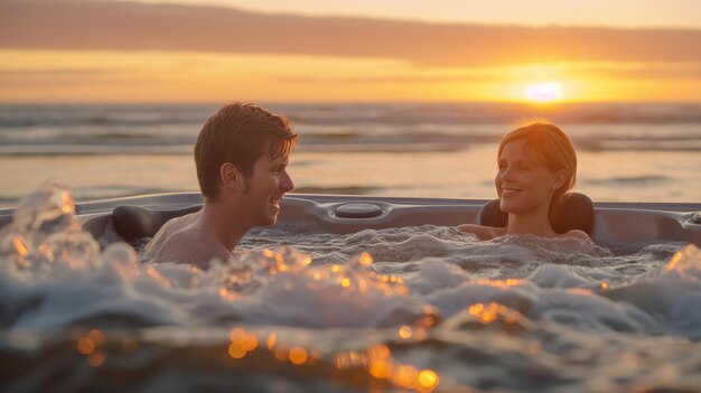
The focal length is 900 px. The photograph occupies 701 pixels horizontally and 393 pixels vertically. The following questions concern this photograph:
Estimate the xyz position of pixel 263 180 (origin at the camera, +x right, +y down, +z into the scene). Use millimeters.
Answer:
(-339, -61, 3504)

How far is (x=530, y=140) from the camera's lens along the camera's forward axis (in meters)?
4.38

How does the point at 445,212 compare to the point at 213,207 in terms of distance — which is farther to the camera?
the point at 445,212

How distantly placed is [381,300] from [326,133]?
590 inches

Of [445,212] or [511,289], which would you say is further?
[445,212]

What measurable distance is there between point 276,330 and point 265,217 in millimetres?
1900

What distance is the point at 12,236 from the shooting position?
7.81 feet

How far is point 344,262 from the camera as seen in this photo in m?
3.92

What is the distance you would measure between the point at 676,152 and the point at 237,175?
1032cm

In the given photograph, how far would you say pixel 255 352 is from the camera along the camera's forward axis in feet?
5.02

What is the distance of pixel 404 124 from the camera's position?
19766 millimetres

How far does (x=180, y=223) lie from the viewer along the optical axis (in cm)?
369

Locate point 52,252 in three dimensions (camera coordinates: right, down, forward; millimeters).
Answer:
(-773, 145, 2322)

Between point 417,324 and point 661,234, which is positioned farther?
point 661,234

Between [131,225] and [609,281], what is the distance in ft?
8.42

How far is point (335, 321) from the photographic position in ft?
6.88

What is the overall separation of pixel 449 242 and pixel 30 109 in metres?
22.7

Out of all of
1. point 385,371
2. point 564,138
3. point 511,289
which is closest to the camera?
point 385,371

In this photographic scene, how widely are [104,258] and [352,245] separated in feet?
7.76

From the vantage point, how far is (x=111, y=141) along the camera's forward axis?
590 inches

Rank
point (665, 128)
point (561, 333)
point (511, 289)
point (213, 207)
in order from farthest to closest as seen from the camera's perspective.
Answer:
point (665, 128), point (213, 207), point (511, 289), point (561, 333)

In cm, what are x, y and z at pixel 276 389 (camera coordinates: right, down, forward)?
(-12, 31, 143)

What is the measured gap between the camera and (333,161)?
11.7 metres
